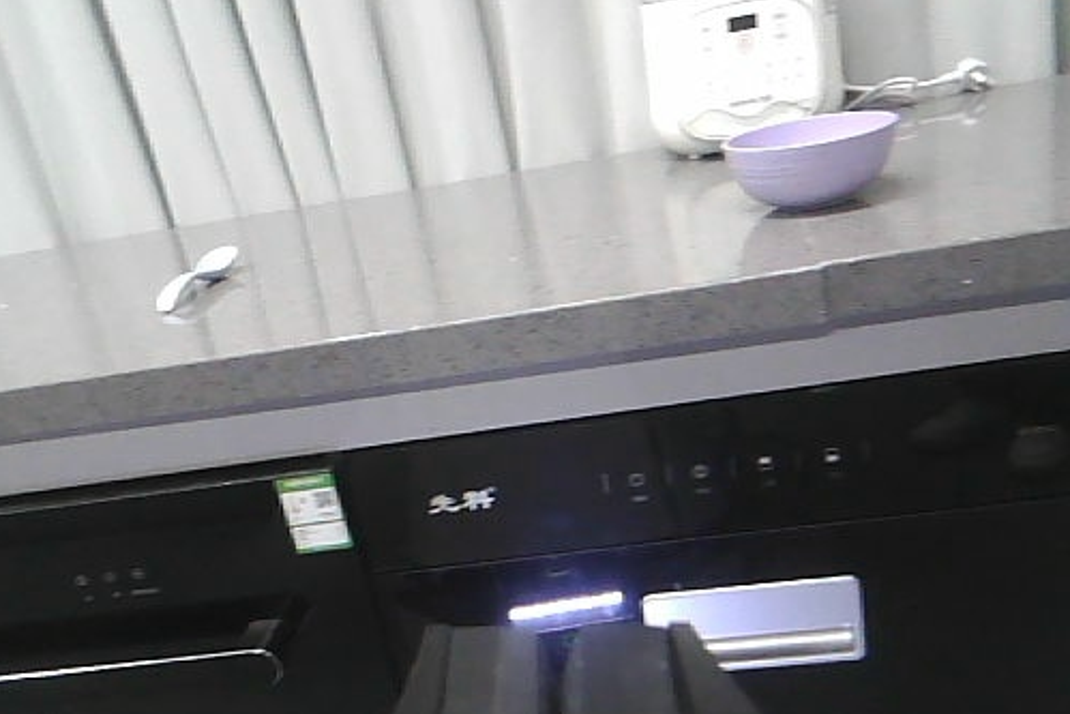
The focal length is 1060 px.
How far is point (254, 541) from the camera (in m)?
0.83
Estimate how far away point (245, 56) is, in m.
1.34
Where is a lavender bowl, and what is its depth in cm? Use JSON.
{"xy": [807, 164], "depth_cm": 79.2}
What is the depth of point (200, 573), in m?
0.85
